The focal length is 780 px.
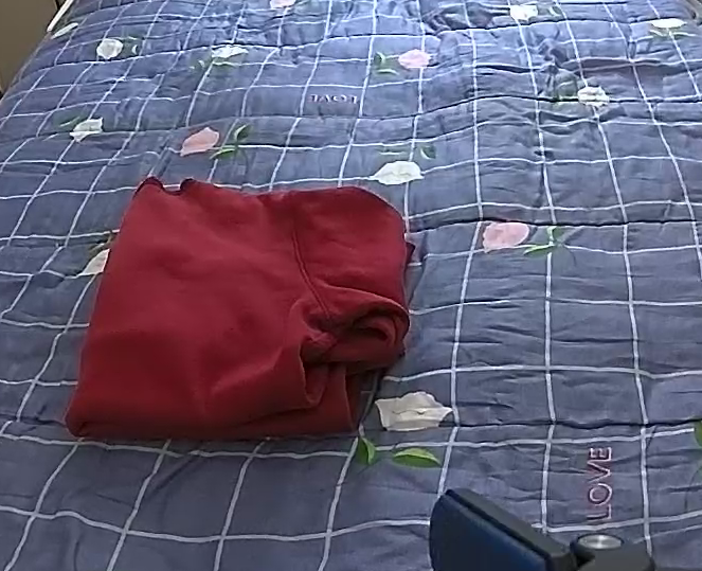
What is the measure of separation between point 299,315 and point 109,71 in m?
0.662

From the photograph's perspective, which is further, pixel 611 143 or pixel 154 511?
pixel 611 143

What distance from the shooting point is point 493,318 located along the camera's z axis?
610 millimetres

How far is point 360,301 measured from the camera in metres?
0.564

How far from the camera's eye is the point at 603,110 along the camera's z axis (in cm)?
84.1

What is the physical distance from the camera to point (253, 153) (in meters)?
0.844

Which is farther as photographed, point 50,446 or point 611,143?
point 611,143

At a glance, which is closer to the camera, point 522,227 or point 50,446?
point 50,446

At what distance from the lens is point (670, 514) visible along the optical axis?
46.8 centimetres

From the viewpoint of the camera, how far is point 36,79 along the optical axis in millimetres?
1063

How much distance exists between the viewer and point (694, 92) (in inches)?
33.56

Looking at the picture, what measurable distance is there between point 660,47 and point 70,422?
0.835m

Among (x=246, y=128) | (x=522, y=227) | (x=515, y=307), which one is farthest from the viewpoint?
(x=246, y=128)

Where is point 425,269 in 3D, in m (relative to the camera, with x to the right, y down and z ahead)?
(0.063, -0.013, 0.663)

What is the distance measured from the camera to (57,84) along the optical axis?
1.038m

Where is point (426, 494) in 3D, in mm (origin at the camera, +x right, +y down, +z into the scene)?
(52, 133, 498)

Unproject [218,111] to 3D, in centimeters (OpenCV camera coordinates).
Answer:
(-15.4, -20.9, 92.4)

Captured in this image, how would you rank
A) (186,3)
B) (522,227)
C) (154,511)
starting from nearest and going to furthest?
(154,511), (522,227), (186,3)

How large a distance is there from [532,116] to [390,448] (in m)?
0.456

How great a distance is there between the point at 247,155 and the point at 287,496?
0.441 m

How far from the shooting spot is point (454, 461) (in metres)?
0.520

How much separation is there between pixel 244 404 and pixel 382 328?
0.112 metres

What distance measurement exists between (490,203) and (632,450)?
0.943 ft
